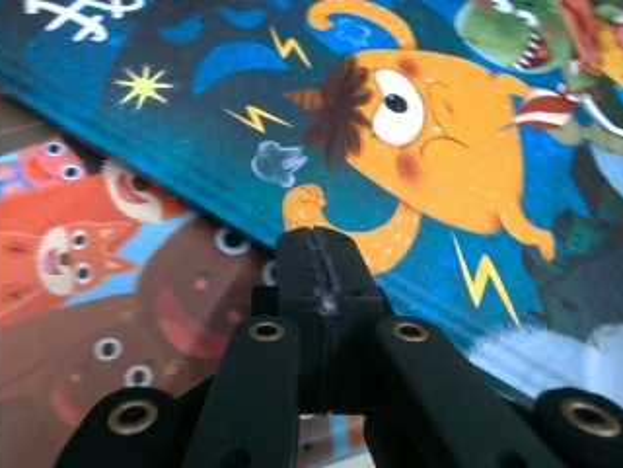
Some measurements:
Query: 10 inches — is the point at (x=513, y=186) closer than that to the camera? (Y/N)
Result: Y.
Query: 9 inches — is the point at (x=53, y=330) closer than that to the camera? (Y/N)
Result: Y.
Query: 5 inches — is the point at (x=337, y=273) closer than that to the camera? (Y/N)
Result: Y.
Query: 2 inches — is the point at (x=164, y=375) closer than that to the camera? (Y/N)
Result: N.
